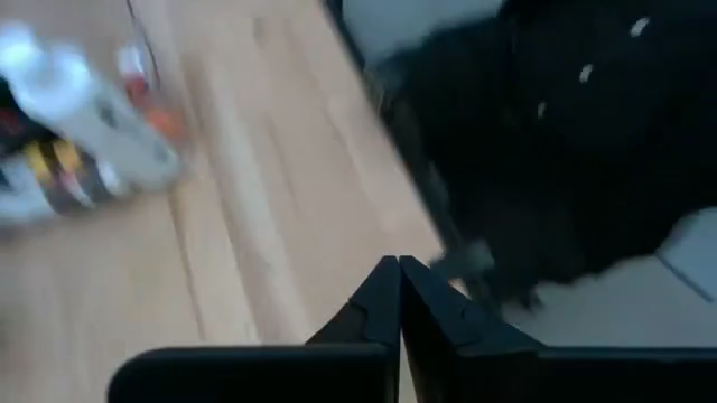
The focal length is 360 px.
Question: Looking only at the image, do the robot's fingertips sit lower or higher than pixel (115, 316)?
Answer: The robot's fingertips are higher in the image.

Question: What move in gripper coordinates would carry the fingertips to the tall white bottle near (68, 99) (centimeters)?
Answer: You'd move 20.0 cm to the left, 4.1 cm up and 14.5 cm forward.

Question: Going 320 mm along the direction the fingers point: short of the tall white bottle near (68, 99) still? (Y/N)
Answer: N

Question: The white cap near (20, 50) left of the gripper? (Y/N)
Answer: Y

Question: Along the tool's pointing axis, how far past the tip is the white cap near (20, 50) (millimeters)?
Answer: Around 144 mm to go.

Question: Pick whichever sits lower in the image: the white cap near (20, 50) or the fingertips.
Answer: In the image, the fingertips appear lower than the white cap near (20, 50).

